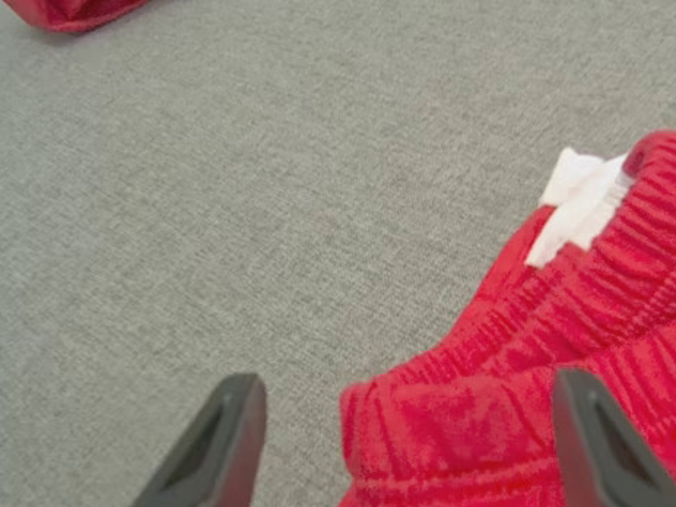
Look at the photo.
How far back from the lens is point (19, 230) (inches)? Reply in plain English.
Point (19, 230) has a depth from the camera of 10 inches.
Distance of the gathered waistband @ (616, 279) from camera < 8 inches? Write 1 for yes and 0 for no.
1
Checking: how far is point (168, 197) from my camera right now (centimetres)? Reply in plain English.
Seen from the camera, point (168, 197) lies at a depth of 24 centimetres.
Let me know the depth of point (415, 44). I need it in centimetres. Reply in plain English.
From where the picture was taken, point (415, 44) is about 26 centimetres away.
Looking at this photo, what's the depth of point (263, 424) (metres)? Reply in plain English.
The camera sees point (263, 424) at a depth of 0.10 metres.
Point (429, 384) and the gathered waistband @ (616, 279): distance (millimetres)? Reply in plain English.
The direct distance between point (429, 384) and the gathered waistband @ (616, 279) works out to 39 millimetres.
